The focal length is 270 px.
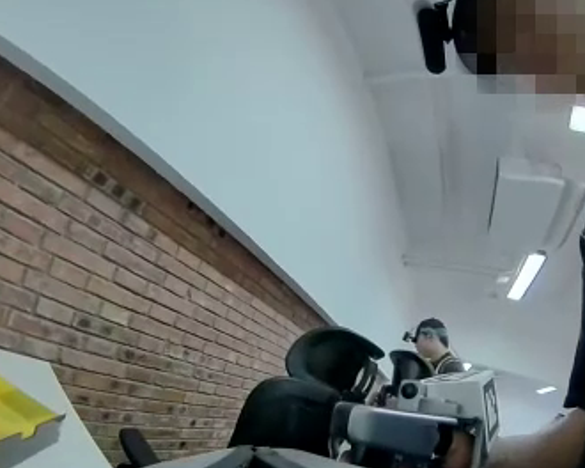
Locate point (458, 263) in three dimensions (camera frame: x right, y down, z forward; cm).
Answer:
(219.3, 28.2, 338.8)

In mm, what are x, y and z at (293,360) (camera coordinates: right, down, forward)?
(8, 290, 575)

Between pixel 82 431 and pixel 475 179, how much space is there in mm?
3261

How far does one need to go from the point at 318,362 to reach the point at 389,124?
239.9cm

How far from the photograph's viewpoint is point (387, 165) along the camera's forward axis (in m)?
2.66

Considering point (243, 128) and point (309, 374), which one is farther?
point (243, 128)

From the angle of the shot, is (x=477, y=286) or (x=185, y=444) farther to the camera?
(x=477, y=286)

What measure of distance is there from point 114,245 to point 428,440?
0.89 meters

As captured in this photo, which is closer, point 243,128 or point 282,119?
point 243,128

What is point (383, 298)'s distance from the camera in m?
2.92

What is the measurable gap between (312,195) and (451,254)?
287.9 centimetres

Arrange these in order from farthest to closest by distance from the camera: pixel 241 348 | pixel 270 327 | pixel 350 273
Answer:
pixel 350 273 → pixel 270 327 → pixel 241 348

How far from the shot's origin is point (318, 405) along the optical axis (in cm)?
52.7

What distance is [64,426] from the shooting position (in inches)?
11.40

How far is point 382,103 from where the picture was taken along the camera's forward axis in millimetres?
2317

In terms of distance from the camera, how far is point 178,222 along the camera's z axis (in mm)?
944

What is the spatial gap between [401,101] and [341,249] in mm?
1409

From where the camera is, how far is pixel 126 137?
689 mm

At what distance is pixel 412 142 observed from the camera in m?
2.51

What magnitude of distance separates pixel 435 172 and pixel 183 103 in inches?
100.31

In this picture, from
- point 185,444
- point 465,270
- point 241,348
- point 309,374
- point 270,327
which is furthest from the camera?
point 465,270

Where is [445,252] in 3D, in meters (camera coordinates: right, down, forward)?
(2.056, 0.162, 3.501)

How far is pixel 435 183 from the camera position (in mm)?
2764
